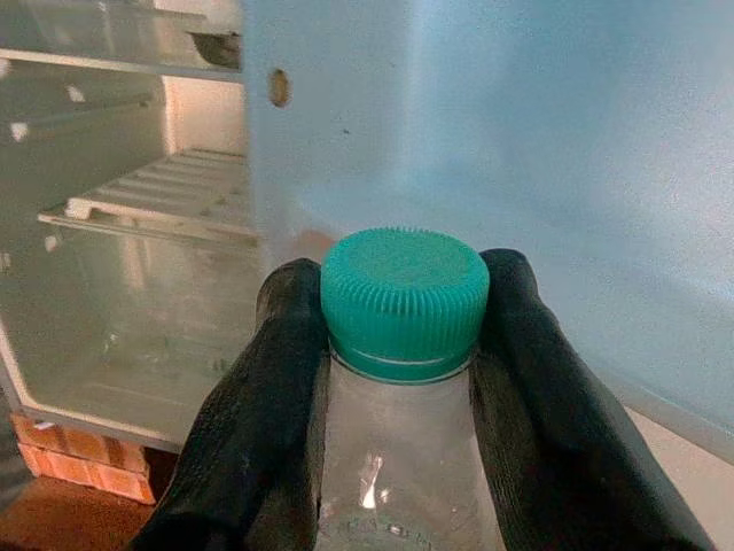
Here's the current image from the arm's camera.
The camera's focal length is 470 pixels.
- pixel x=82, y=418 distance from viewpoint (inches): 21.5
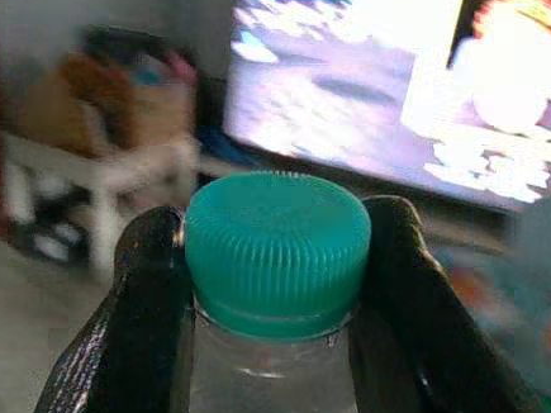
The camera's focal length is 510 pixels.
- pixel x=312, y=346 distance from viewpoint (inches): 3.3
